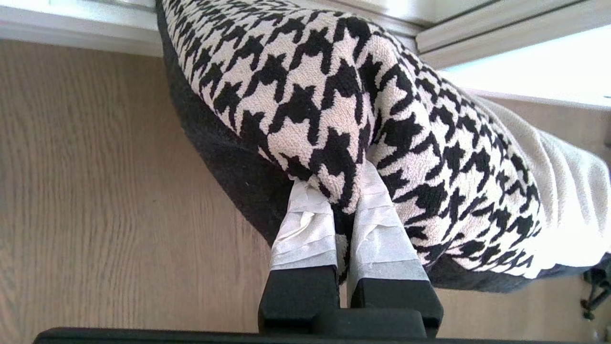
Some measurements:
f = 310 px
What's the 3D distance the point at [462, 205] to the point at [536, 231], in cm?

roughly 9.0 centimetres

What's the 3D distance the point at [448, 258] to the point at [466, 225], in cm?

roughly 2.5 centimetres

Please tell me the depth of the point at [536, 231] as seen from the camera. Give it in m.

Close to 0.201 metres.

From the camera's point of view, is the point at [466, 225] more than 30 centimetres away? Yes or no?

No

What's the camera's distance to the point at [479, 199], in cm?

The point at [479, 199] sits about 16.1 centimetres away.

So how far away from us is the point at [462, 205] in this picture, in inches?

That's 6.0 inches.

